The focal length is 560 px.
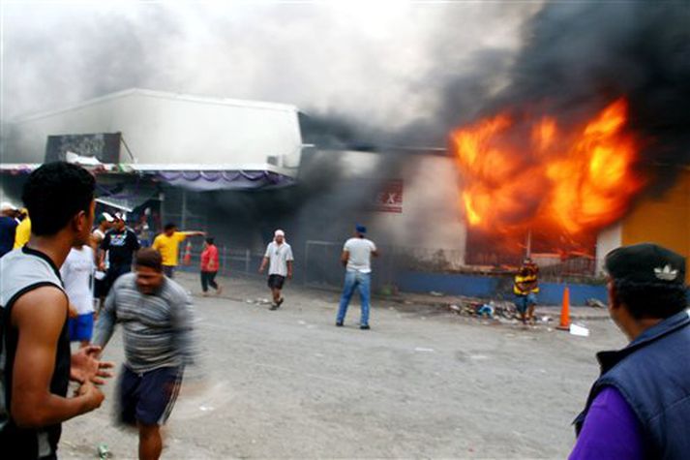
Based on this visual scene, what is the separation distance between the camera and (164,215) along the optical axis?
1608cm

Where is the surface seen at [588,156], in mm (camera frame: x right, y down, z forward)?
(4983, -1503, 11422)

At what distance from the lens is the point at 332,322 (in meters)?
9.16

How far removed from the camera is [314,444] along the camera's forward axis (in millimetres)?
3752

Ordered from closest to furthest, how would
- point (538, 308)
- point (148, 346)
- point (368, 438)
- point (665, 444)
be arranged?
point (665, 444), point (148, 346), point (368, 438), point (538, 308)

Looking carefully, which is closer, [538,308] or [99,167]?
[538,308]

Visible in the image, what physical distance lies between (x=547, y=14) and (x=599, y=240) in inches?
222

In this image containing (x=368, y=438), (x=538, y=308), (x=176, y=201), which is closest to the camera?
(x=368, y=438)

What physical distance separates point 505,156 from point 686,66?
3704 mm

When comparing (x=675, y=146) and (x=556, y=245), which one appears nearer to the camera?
(x=675, y=146)

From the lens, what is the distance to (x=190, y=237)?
52.1 ft

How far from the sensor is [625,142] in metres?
10.9

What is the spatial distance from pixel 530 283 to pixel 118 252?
6.77 m

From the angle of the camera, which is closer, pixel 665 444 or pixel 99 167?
pixel 665 444

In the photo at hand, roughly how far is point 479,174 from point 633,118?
126 inches

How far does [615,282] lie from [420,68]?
11761 mm

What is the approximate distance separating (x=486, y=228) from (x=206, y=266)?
21.5ft

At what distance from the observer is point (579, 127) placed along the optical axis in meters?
11.1

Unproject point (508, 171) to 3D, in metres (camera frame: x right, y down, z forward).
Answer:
(3.53, -1.25, 12.07)

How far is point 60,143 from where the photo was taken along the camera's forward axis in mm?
18438

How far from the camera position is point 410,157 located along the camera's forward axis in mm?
12859

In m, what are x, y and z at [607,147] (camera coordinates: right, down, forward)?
(5.23, -1.64, 11.16)

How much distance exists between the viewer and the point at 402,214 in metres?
13.4
